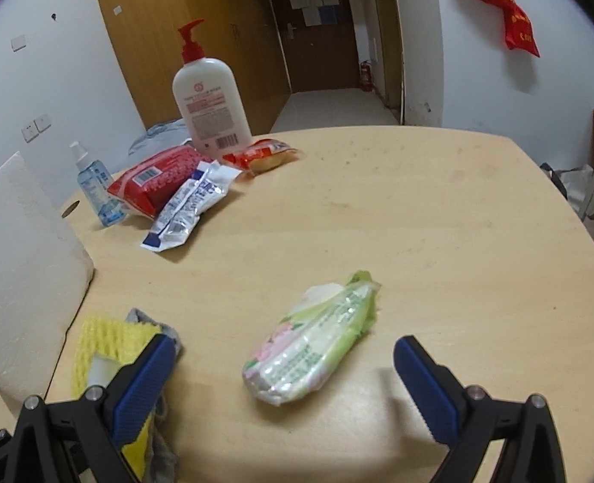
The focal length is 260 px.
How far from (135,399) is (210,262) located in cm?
15.0

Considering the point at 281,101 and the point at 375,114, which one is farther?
the point at 281,101

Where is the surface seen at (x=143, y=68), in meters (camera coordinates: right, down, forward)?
(-0.930, -1.115, 1.172)

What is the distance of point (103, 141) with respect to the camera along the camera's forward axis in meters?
1.14

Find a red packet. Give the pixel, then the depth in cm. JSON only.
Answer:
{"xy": [154, 179], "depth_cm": 25.1}

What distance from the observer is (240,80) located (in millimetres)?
1697

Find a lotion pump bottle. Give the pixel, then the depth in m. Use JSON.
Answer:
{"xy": [211, 98], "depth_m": 0.272}

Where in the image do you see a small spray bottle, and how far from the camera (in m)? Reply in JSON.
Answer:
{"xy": [92, 183], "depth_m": 0.254}

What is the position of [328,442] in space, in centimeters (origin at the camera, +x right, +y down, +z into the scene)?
(1.8, 10.0, 10.3)

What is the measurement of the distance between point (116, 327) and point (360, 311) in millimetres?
130

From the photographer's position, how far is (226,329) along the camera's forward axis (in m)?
0.16

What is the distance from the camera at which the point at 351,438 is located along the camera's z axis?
10.3cm

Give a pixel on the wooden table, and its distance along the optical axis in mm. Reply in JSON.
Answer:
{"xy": [433, 226], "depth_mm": 196}

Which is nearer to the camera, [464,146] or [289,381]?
[289,381]

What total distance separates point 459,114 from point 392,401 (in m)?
1.54

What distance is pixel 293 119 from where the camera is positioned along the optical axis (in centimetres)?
258.5

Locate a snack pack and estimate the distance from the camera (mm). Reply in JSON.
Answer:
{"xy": [266, 157], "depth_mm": 285}

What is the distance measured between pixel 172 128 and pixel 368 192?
5.108 ft

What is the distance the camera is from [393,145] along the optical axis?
304mm

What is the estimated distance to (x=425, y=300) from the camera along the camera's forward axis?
0.15 m

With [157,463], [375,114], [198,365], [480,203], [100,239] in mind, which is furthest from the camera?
[375,114]

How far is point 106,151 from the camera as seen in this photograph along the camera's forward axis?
116.7 cm
